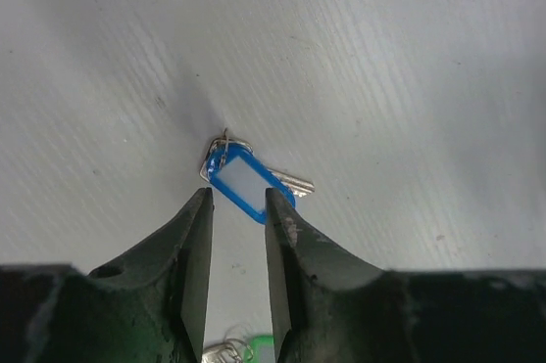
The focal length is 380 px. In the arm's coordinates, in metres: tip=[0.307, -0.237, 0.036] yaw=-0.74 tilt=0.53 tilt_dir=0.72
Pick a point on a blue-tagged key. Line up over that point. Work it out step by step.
Blue-tagged key: at (231, 168)
Where the gripper would land: (234, 172)
Offset right in the picture ≈ -0.001 m
Offset up in the picture ≈ 0.001 m
Picture right, in the arm's axes = (cos(yaw), sin(yaw)) = (cos(-0.74), sin(-0.74)) = (0.738, -0.674)
Picture up, in the arm's axes = (-sin(yaw), cos(yaw)) = (0.674, 0.738)
Move = offset right * picture right + offset up * picture up = -0.001 * (0.738, -0.674) + 0.001 * (0.674, 0.738) = (0.000, 0.001) m
Goal = tip + move = (0.307, -0.237) + (0.000, 0.001) = (0.307, -0.236) m
Distance to move = sqrt(0.000^2 + 0.001^2) = 0.001 m
Lined up already (within 0.02 m)? 0.001 < 0.02, so yes
